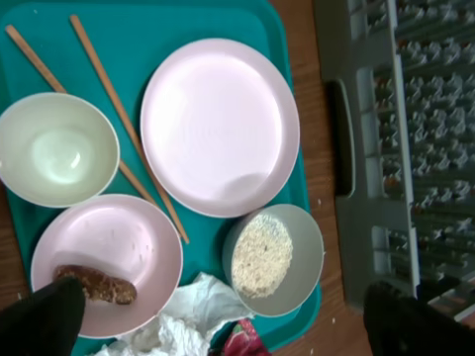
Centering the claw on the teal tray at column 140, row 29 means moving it eighty-five millimetres left and sixty-six millimetres up.
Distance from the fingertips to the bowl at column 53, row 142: two hundred thirty-three millimetres.
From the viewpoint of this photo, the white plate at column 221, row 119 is three hundred fifty-three millimetres away.
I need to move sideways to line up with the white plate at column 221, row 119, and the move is five millimetres left.
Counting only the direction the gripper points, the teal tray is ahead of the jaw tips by two hundred seventy-eight millimetres.
